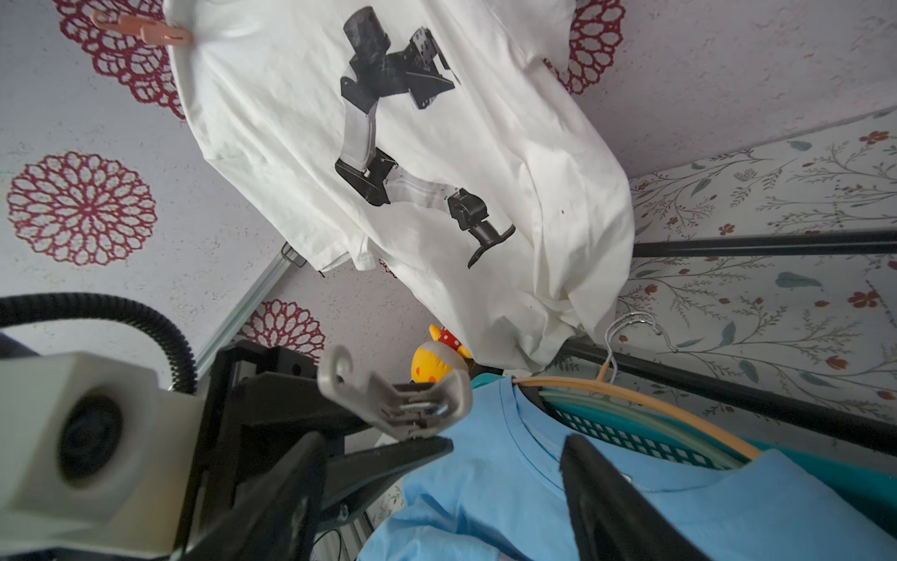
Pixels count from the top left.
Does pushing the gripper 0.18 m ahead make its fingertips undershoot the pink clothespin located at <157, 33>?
yes
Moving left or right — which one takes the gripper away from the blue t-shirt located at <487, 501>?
left
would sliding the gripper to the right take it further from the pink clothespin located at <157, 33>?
yes
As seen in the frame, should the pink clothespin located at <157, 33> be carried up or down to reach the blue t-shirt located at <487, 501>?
down
